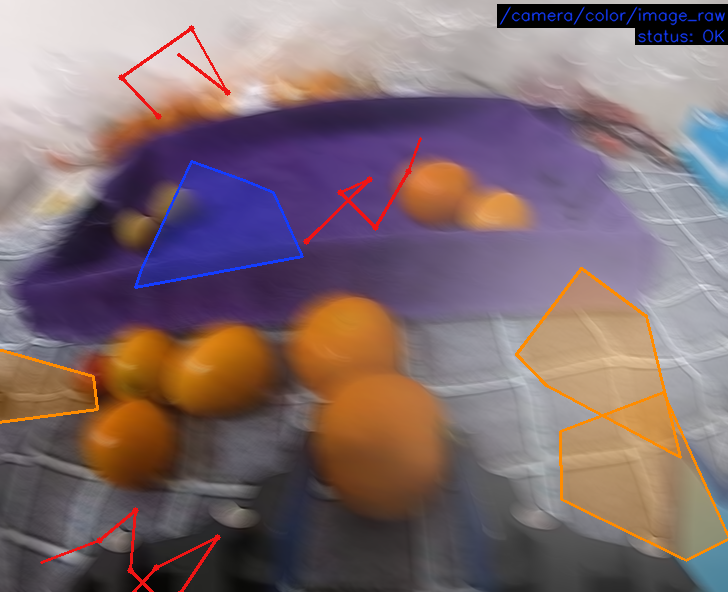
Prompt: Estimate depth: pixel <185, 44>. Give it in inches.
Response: 16.4

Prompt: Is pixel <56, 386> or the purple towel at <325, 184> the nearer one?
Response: pixel <56, 386>

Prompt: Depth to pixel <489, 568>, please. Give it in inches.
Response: 2.4

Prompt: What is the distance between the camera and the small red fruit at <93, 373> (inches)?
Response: 5.5

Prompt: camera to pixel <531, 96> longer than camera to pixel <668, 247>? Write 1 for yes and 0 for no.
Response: 1

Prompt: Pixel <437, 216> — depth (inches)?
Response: 7.8

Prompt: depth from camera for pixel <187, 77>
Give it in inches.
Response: 17.4

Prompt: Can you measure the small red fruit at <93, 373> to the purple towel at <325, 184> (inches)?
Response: 7.0

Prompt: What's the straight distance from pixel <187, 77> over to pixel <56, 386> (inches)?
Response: 17.9

